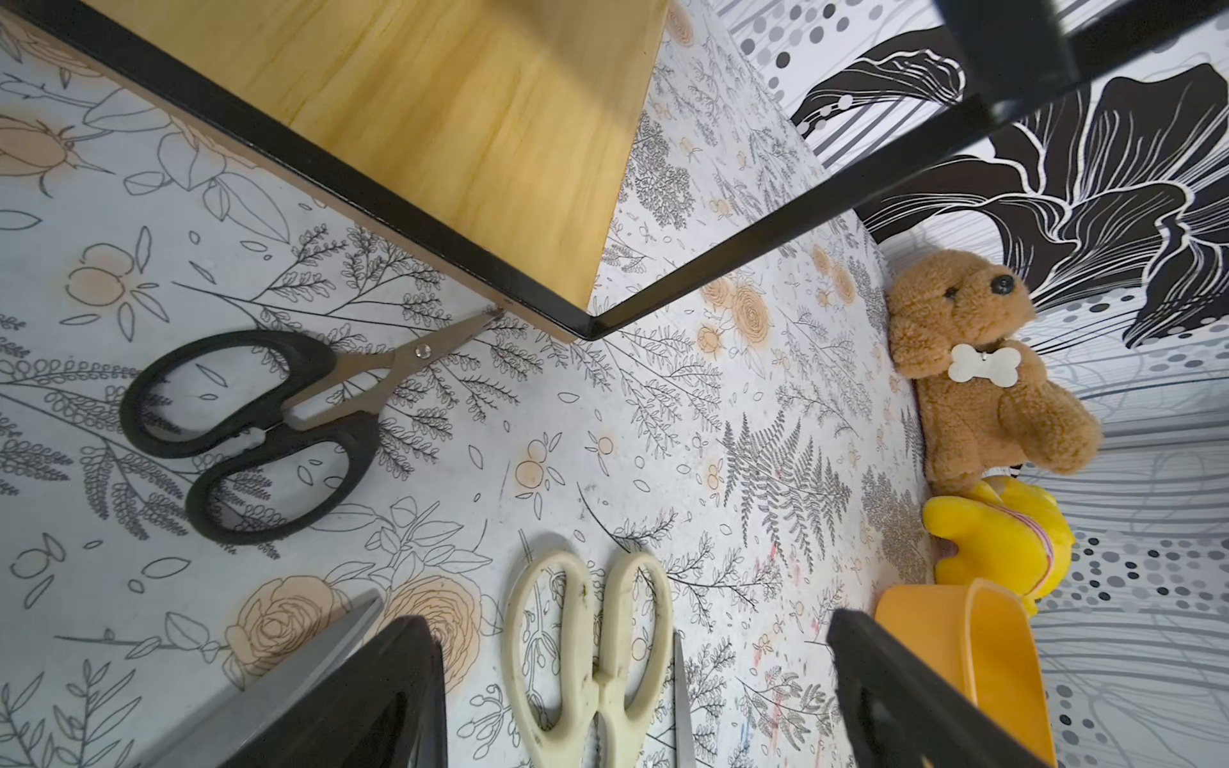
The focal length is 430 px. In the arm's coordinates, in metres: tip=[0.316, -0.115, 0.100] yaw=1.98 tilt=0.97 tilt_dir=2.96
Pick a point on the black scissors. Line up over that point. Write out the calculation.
Black scissors: at (347, 425)
Where the gripper would land: (470, 587)
Gap right in the image ~ -0.048 m
Gap up in the image ~ 0.050 m
Image right, in the arm's axes = (cos(yaw), sin(yaw)) = (cos(1.98), sin(1.98)) = (-0.398, 0.917)
Image up, in the arm's axes = (-sin(yaw), cos(yaw)) = (-0.917, -0.398)
Move = gap right * image right + gap up * image up = -0.048 * (-0.398, 0.917) + 0.050 * (-0.917, -0.398) = (-0.027, -0.064) m
Target = tip + move = (0.316, -0.115) + (-0.027, -0.064) = (0.289, -0.179) m
Length of the move = sqrt((-0.027)**2 + (-0.064)**2) = 0.069 m
Lined up before the move (within 0.02 m)? 0.069 >= 0.02, so no
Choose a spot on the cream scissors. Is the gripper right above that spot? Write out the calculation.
Cream scissors: at (591, 689)
Where the gripper would land: (470, 587)
Gap right in the image ~ 0.048 m
Gap up in the image ~ -0.038 m
Image right, in the arm's axes = (cos(yaw), sin(yaw)) = (cos(1.98), sin(1.98)) = (-0.398, 0.917)
Image up, in the arm's axes = (-sin(yaw), cos(yaw)) = (-0.917, -0.398)
Move = gap right * image right + gap up * image up = 0.048 * (-0.398, 0.917) + (-0.038) * (-0.917, -0.398) = (0.016, 0.059) m
Target = tip + move = (0.316, -0.115) + (0.016, 0.059) = (0.332, -0.056) m
Length of the move = sqrt(0.016**2 + 0.059**2) = 0.061 m
Lined up (within 0.02 m)? 0.061 >= 0.02, so no
